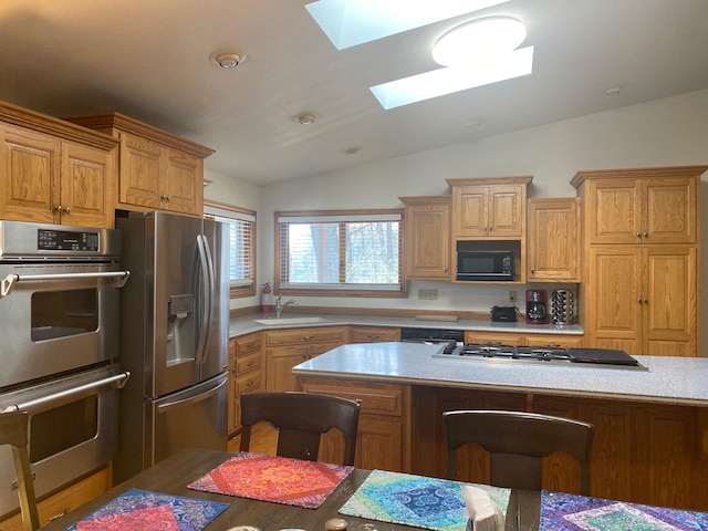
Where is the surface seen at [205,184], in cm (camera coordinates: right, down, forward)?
(-113, -62, 370)

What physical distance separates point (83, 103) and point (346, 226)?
281 centimetres

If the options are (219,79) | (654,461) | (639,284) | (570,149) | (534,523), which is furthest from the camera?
(570,149)

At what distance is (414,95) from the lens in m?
3.44

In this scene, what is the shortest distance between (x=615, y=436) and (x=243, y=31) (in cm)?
241

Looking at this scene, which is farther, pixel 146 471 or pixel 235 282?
pixel 235 282

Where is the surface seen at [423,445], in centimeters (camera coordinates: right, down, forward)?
(33, 86, 233)

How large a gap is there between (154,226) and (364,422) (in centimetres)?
146

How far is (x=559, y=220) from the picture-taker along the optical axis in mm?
4113

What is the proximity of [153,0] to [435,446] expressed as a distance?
7.40 ft

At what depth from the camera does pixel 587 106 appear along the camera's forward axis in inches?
162

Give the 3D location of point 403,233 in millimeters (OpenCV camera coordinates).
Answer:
(496, -317, 4914)

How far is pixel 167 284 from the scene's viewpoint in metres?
2.60

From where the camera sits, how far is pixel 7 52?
6.90 ft

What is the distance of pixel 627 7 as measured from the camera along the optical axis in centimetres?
257

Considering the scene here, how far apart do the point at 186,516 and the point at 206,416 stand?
6.16 ft

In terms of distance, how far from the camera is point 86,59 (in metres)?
2.23

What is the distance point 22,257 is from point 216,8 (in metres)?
1.28

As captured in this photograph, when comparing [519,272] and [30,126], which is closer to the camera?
[30,126]

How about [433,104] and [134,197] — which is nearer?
[134,197]

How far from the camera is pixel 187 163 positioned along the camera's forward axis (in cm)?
308

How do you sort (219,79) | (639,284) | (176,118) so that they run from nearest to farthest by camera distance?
(219,79), (176,118), (639,284)

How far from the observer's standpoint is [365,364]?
2.39 meters
